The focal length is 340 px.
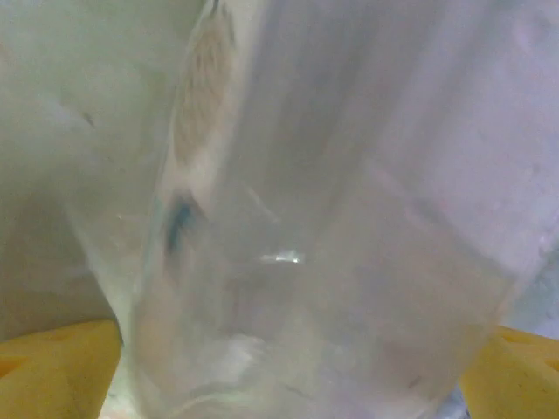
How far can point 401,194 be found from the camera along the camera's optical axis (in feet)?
0.43

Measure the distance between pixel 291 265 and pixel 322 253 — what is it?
1.3 centimetres

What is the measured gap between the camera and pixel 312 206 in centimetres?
11.2

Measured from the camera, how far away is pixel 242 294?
11.4 centimetres

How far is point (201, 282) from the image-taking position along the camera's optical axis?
103 millimetres

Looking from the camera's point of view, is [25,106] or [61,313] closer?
[25,106]

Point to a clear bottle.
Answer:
[332,218]

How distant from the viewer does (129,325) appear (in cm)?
9.5

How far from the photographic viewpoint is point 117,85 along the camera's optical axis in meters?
0.07

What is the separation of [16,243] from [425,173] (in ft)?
0.42

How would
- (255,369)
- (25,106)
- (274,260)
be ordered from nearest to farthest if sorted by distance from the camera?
(25,106) < (274,260) < (255,369)

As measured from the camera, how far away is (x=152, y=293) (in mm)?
94

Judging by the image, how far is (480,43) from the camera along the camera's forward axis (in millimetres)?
111

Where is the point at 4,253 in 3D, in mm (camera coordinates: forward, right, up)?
(72, -58, -9)

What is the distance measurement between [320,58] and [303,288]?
7.9 cm

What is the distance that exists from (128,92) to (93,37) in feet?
0.04

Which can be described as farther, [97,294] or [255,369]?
[255,369]

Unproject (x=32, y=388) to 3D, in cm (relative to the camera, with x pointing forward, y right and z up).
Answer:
(6.4, -4.7, -3.4)
